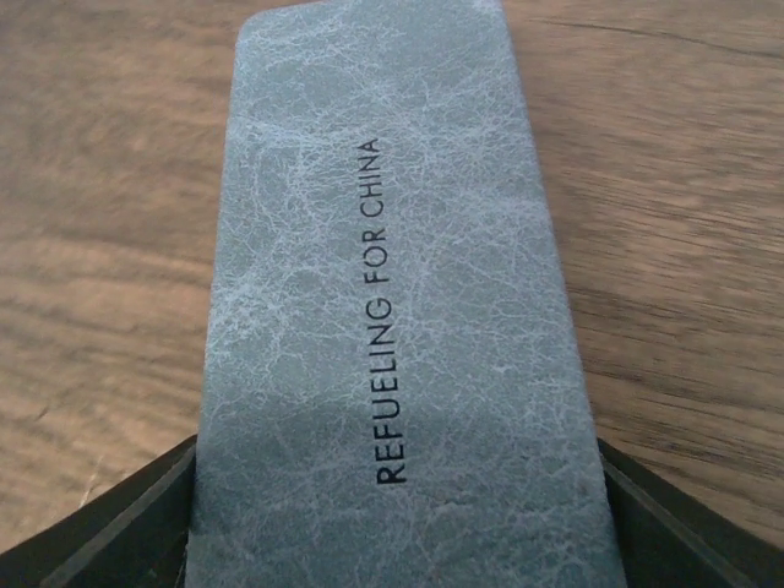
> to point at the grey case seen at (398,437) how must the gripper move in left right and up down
About 0 mm to the right and 16 mm up.
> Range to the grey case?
The camera is 79 mm from the grey case.
